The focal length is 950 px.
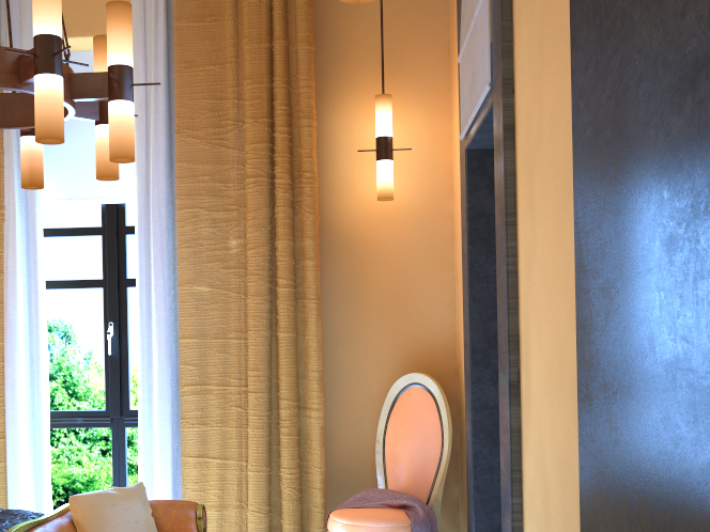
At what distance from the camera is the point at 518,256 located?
320cm

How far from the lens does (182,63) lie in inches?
198

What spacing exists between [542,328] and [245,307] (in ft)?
7.92

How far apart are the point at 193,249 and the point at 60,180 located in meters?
1.01

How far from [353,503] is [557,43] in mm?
2697

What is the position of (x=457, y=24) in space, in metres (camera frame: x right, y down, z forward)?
(0.47, -1.12, 4.57)

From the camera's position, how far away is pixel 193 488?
15.9ft

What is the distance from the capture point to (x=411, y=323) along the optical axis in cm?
506

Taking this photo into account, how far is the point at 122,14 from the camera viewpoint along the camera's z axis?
3.21 meters

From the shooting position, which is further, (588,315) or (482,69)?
(482,69)

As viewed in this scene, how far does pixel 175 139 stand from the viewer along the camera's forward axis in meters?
4.99

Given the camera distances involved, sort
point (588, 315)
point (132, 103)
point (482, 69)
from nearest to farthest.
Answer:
point (588, 315)
point (132, 103)
point (482, 69)

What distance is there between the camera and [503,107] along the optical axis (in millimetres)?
3242

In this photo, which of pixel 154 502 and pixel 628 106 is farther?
pixel 154 502

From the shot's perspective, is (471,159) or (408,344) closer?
(471,159)

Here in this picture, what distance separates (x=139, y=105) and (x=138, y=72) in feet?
0.58

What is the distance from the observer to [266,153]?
16.1 feet

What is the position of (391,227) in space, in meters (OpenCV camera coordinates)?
(0.19, -0.20, 5.10)

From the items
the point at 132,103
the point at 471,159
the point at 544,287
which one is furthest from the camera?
the point at 471,159

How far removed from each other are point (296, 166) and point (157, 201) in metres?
0.75

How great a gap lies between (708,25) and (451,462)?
4.31 metres

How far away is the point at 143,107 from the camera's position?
5047 mm

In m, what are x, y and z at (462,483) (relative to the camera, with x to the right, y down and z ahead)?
(0.56, 1.13, 4.92)
